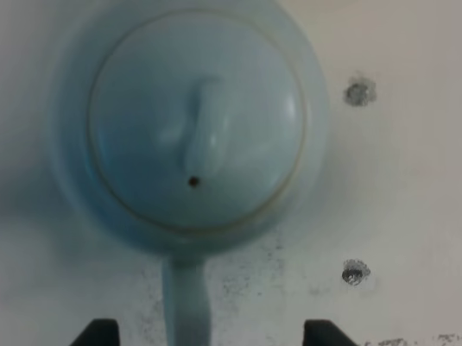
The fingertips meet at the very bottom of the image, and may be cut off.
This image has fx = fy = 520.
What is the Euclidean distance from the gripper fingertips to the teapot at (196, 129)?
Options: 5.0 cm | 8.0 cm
5.0 cm
